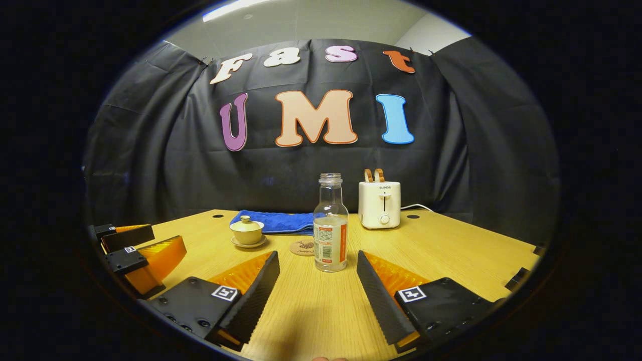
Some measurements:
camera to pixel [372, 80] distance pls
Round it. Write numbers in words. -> Sixty-one centimetres
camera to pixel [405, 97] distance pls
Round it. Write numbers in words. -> Sixty centimetres
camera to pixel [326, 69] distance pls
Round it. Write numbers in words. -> Sixty-three centimetres
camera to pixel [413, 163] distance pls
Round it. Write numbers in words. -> Sixty-two centimetres
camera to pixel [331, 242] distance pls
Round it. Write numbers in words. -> Twenty-three centimetres
